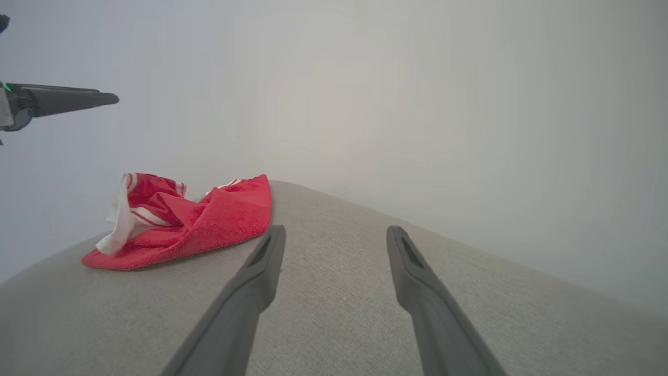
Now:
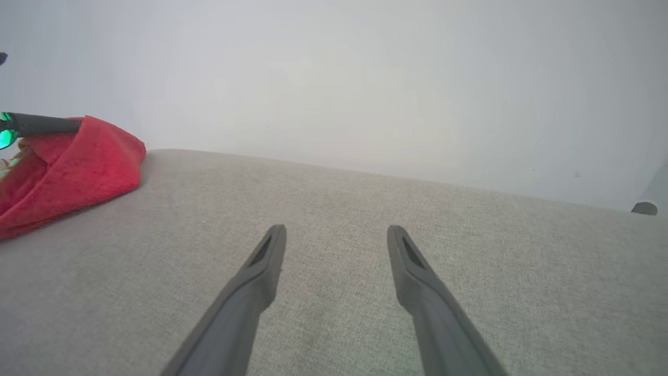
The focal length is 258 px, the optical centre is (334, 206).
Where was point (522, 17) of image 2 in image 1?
out of view
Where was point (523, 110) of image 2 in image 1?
out of view
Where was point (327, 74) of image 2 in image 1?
[463, 128]
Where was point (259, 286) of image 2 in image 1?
on the gripper
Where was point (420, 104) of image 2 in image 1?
[580, 175]
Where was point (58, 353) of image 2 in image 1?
out of view
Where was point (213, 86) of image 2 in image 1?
[334, 126]
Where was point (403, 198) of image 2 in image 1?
[595, 318]
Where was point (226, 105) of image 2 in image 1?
[342, 144]
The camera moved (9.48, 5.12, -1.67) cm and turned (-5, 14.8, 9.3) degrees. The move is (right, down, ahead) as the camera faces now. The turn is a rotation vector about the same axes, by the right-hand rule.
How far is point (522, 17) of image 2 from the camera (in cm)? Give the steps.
Match in image 1: out of view, so can't triangulate
Estimated depth ≈ 35.9 cm
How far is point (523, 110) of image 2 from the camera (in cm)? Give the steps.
Match in image 1: out of view, so can't triangulate
Estimated depth ≈ 41.2 cm
